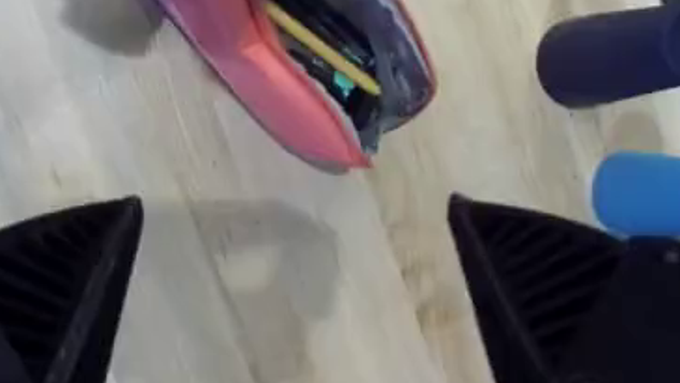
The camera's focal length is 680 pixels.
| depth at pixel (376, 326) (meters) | 0.54 |
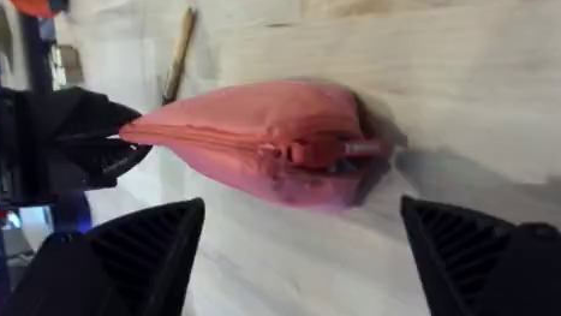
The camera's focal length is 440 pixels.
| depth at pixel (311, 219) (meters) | 0.34 |
